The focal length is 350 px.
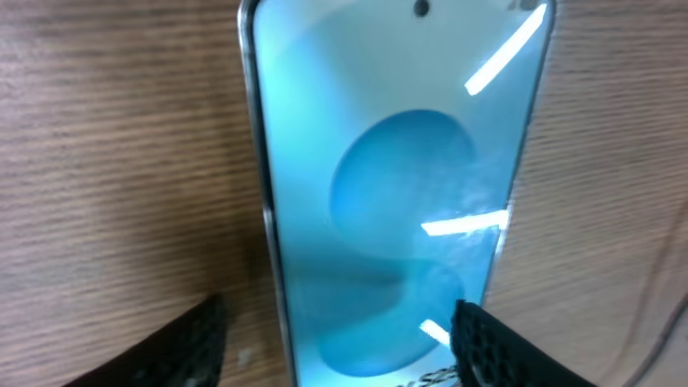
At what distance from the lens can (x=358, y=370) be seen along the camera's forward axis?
0.398ft

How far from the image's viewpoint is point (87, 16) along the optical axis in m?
0.06

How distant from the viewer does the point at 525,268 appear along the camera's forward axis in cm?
13.9

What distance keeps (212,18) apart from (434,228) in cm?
7.6

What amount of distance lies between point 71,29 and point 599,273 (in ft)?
0.68

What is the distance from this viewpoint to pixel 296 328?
10.4 centimetres

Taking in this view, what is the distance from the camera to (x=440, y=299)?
0.12 m

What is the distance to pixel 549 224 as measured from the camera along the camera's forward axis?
131 mm

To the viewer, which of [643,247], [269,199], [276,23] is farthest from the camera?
[643,247]

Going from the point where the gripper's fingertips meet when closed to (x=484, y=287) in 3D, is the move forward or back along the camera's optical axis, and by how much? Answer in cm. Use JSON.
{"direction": "forward", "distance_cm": 2.9}

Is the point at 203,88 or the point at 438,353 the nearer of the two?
the point at 203,88

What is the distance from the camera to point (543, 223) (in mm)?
130

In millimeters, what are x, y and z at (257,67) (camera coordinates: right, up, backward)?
(-17, 25, -69)

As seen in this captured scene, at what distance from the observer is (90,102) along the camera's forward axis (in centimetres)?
6.7

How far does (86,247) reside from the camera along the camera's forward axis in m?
0.08

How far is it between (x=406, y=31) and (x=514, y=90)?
0.116 ft

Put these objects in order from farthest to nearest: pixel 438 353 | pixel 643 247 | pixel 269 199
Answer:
pixel 643 247 > pixel 438 353 > pixel 269 199

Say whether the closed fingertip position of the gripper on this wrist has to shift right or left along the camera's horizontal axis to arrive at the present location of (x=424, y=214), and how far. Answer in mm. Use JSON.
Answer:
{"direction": "right", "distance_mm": 23}

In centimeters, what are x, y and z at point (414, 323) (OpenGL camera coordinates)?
(2.4, -4.3, -11.7)

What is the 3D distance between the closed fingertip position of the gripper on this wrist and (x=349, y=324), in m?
0.01

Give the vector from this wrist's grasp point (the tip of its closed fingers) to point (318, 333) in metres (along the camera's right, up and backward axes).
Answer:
(-0.007, -0.009, -0.012)

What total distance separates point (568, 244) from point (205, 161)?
141mm

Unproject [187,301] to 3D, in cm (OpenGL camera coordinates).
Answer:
(-4.3, -2.9, -9.4)

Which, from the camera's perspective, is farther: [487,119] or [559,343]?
[559,343]

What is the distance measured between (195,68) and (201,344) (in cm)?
6.0

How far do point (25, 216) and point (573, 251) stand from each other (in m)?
0.18

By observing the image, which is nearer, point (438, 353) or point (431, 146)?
point (431, 146)
